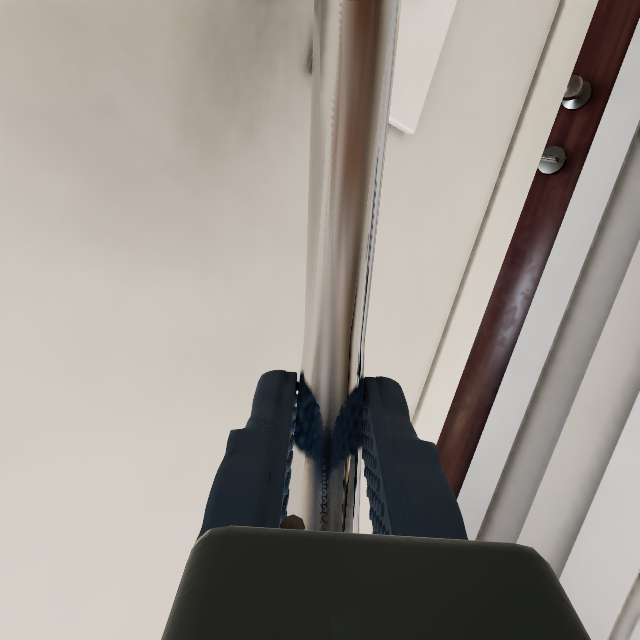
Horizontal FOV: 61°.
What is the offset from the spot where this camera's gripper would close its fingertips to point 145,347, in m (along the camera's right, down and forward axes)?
(-0.067, -0.014, 0.033)

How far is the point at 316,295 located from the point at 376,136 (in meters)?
0.05

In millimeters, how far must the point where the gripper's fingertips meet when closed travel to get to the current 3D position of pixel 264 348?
83

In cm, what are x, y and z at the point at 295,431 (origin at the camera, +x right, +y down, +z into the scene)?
(-0.7, 3.2, 15.5)

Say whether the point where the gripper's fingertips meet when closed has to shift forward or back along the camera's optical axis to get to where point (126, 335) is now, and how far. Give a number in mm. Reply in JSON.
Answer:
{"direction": "forward", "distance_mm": 26}

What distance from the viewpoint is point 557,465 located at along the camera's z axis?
1.03 m

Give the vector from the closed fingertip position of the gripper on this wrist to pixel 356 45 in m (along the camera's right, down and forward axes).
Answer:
(0.007, -0.100, -0.017)

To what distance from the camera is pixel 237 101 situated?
0.19 m

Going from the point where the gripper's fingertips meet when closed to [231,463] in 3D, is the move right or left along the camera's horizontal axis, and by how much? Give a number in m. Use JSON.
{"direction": "left", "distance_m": 0.021}

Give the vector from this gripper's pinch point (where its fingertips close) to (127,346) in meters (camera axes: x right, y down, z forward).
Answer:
(-0.071, -0.015, 0.027)

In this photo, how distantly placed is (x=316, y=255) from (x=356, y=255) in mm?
11

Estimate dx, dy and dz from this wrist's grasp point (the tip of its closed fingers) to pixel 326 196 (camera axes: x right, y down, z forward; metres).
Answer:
(-0.001, -0.058, -0.015)

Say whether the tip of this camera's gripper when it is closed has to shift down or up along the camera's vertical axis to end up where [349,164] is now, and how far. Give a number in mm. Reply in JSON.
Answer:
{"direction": "up", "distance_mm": 67}

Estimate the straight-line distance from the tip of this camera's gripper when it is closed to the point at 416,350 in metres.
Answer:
0.18

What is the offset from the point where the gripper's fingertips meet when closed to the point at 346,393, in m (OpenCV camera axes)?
(0.005, -0.004, -0.017)

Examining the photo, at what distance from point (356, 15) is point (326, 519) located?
138mm

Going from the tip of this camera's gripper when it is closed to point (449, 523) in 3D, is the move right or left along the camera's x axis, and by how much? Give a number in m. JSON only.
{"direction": "right", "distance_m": 0.021}

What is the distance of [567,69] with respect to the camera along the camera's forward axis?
350mm

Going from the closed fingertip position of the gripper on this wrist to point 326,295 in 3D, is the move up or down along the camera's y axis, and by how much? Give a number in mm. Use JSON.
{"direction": "up", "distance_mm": 31}

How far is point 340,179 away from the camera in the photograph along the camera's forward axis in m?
0.15
